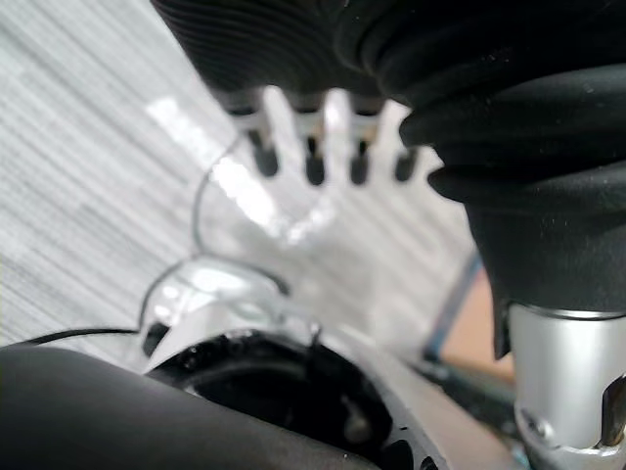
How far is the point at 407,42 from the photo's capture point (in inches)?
2.30

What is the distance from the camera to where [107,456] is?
0.215ft

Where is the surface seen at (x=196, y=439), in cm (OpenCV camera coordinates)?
(-3.4, 5.2, 7.9)

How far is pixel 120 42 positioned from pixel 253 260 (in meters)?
0.445

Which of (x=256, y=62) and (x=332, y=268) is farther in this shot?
(x=332, y=268)

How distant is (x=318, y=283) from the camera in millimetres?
628

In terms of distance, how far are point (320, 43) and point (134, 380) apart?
0.362 ft

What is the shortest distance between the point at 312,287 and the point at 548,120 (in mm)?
587

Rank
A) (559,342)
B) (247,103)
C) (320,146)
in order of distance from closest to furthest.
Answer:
(559,342)
(247,103)
(320,146)

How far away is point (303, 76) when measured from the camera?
3.70 inches

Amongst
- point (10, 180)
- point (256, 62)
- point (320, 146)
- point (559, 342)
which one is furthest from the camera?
point (10, 180)

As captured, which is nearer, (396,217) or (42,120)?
(42,120)

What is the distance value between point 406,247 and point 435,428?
617 mm

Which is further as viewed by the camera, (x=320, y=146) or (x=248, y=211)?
(x=248, y=211)

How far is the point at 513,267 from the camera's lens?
6.4 cm

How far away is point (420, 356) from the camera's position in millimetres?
713

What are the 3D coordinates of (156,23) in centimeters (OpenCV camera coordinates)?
(-30.4, -40.4, 54.4)

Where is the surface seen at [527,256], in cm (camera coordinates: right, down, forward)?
(4.2, 0.2, 6.1)

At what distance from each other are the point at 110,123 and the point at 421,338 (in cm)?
76.9

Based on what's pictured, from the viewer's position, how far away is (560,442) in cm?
7.5

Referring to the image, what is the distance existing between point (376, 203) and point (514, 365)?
2.138ft

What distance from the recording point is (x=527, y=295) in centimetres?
6.6

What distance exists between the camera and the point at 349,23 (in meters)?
0.064
